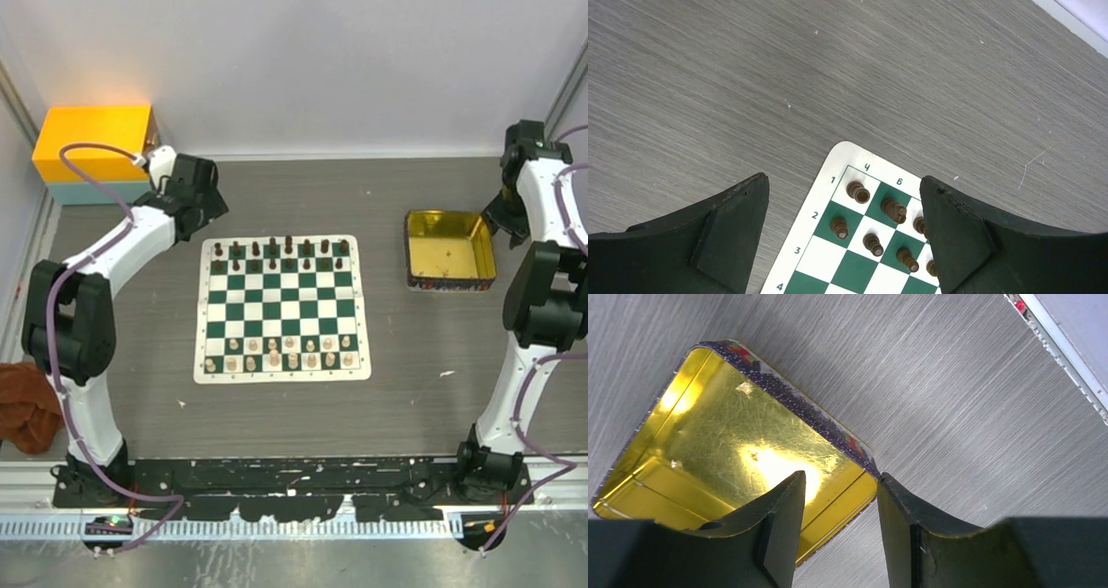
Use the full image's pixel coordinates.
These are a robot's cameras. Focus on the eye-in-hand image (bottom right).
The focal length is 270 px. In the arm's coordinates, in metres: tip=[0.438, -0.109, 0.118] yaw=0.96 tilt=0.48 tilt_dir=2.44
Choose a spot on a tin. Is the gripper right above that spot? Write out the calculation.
Tin: pixel (790, 397)
Going straight down, the gripper lands at: (837, 443)
Gap right in the image ≈ -0.031 m
Gap up in the image ≈ 0.034 m
Image right, in the arm's axes = (cos(yaw), sin(yaw)) = (cos(0.96), sin(0.96)) = (0.574, 0.819)
Image up, in the arm's axes = (-sin(yaw), cos(yaw)) = (-0.819, 0.574)
Move = gap right * image right + gap up * image up = -0.031 * (0.574, 0.819) + 0.034 * (-0.819, 0.574) = (-0.046, -0.006) m
New position = tip + move = (0.438, -0.109) + (-0.046, -0.006) = (0.392, -0.115) m
Distance to move = sqrt((-0.046)^2 + (-0.006)^2) = 0.046 m
Lined up (within 0.02 m)? 0.046 >= 0.02, so no
